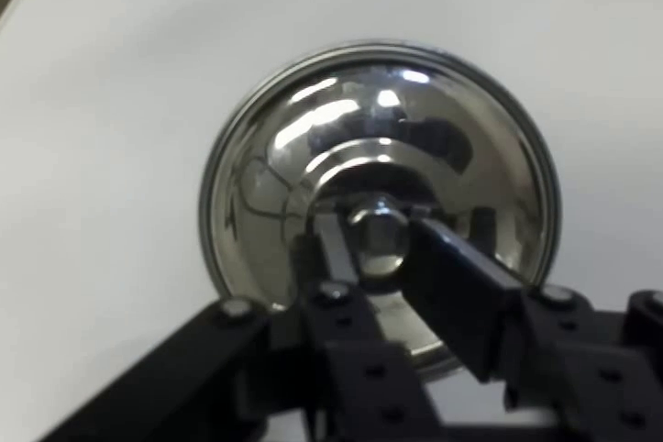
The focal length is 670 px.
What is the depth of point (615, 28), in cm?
17.2
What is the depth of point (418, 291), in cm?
15.8
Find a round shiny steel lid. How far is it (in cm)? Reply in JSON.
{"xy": [381, 111], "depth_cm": 18.0}
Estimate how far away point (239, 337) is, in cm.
11.3
